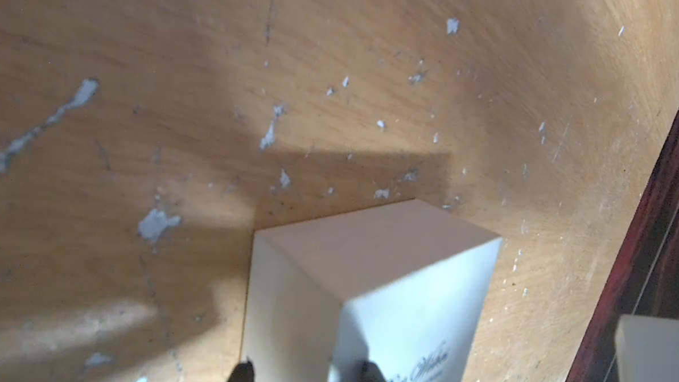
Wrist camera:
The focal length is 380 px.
[request] For the next grasp on the white cardboard box @ [369, 283], shift left or shift right?
(a) left
(b) right
[reply] (b)
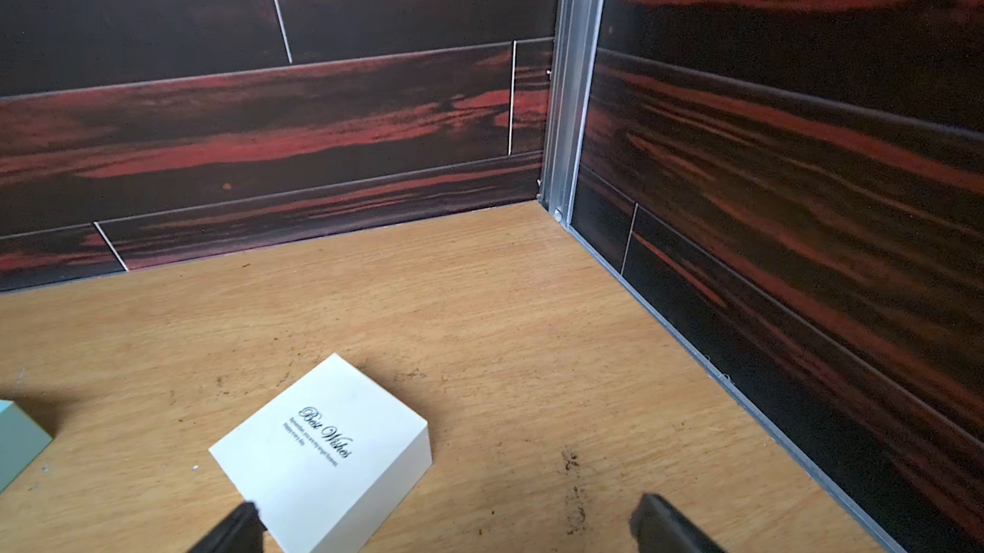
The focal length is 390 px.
[request] For the next grasp on the white cardboard box @ [328, 456], shift left or shift right?
(a) left
(b) right
[reply] (a)
